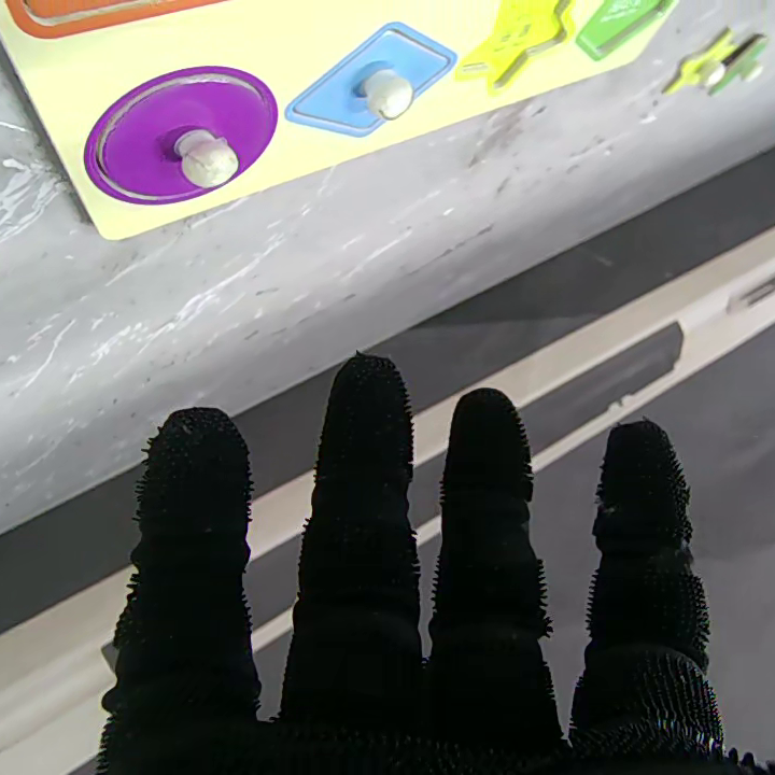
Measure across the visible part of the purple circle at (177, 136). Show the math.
True size ≈ 4.8 cm
Endpoints: (87, 167), (275, 104)
Apparent size = √((275 − 87)² + (167 − 104)²) = 198 px
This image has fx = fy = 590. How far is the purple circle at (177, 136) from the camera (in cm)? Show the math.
Distance = focal length × true size ÷ apparent size = 590 × 4.8 ÷ 198 = 14.3 cm
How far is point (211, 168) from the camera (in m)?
0.149
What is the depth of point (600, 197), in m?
0.482
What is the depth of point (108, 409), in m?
0.307
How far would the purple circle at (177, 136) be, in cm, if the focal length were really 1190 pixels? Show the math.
Distance = focal length × true size ÷ apparent size = 1190 × 4.8 ÷ 198 = 28.8 cm
